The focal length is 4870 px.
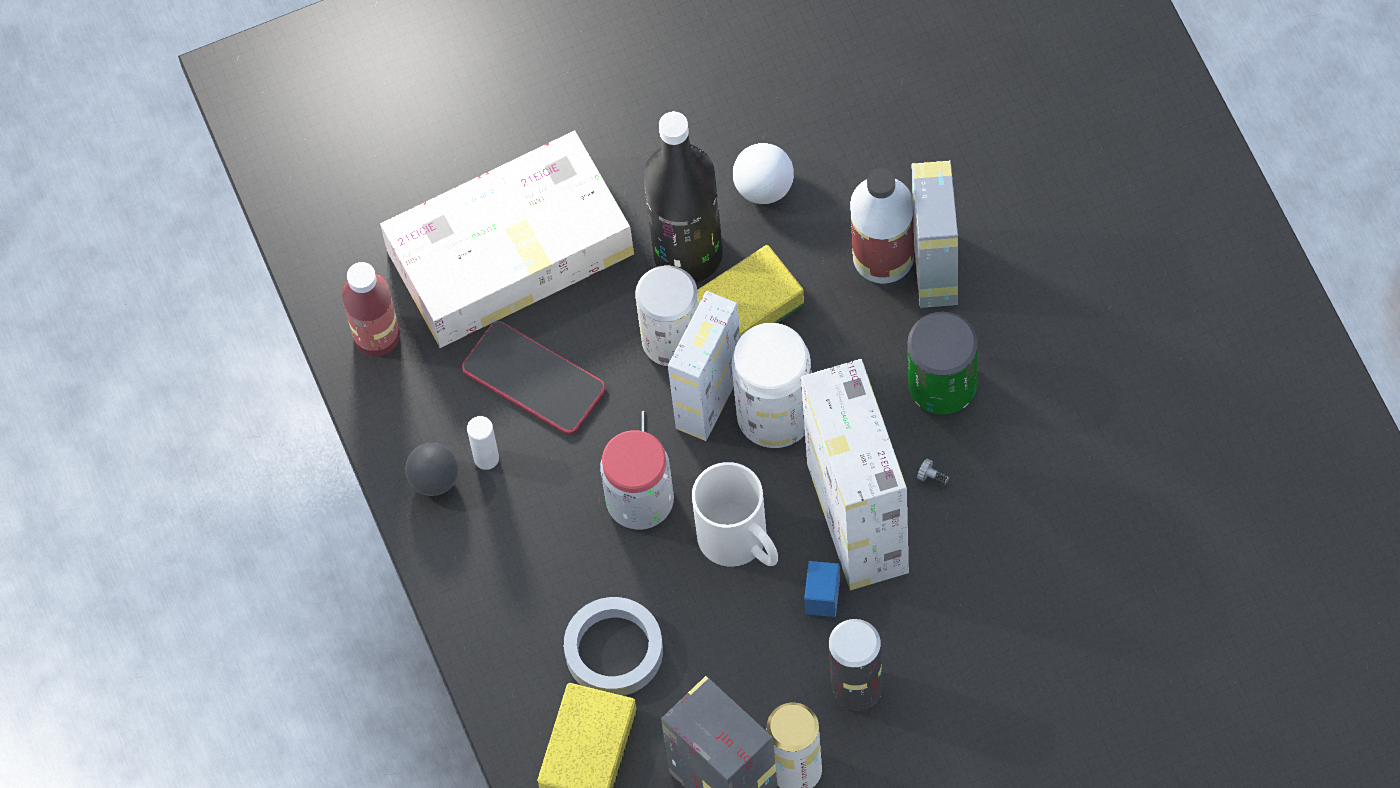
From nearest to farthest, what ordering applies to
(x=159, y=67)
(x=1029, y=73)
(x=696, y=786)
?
(x=696, y=786) < (x=1029, y=73) < (x=159, y=67)

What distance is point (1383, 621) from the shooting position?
16.762ft

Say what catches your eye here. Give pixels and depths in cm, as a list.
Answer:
- box (717, 742): 491.6 cm
- phone (533, 377): 526.5 cm

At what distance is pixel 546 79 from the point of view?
5.425 metres

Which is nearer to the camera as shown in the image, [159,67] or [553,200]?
[553,200]

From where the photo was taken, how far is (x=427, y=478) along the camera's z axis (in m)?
5.177

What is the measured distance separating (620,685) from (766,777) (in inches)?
7.92

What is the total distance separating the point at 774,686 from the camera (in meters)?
5.112

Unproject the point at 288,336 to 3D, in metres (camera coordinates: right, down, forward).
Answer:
(-0.524, -0.073, 6.207)

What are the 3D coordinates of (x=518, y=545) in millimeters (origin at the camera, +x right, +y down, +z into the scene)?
(-193, 161, 5193)

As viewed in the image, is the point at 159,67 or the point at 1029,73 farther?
the point at 159,67

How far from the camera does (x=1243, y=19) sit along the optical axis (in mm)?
6329

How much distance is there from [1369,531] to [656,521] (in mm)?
755

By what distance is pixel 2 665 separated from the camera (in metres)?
6.039

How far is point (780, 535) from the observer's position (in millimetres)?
5183

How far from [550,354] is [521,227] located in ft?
0.462

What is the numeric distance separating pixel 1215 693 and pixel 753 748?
516mm

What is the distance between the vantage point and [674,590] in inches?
203.26
